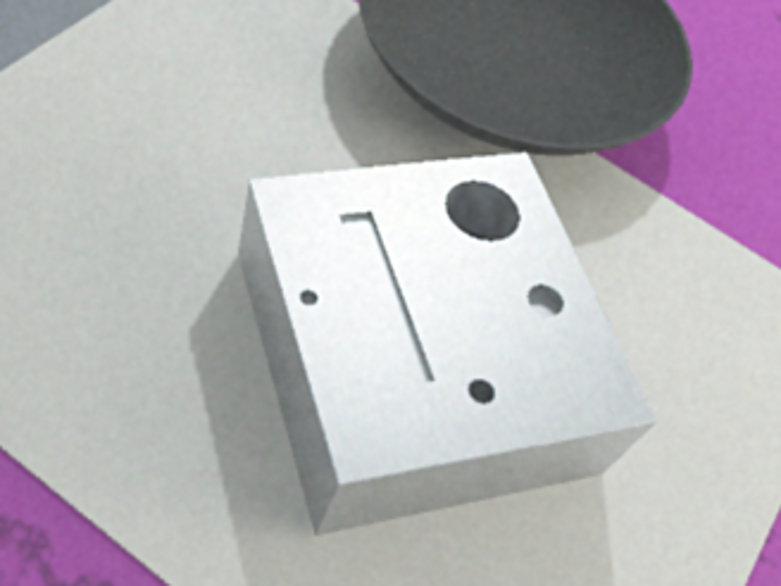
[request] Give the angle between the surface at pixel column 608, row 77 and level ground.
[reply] about 29°
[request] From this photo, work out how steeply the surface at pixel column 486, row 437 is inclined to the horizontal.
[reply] about 0°
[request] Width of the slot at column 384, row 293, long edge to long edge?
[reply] about 16mm
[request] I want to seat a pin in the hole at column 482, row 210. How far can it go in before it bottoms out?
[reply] about 35mm
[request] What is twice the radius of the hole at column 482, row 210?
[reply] about 36mm
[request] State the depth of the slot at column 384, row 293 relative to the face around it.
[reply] about 4mm
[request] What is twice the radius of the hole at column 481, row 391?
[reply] about 12mm
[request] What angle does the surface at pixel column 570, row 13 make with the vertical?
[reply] about 58°
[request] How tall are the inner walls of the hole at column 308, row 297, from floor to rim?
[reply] about 6mm
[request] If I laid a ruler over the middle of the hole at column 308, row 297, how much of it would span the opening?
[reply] about 9mm
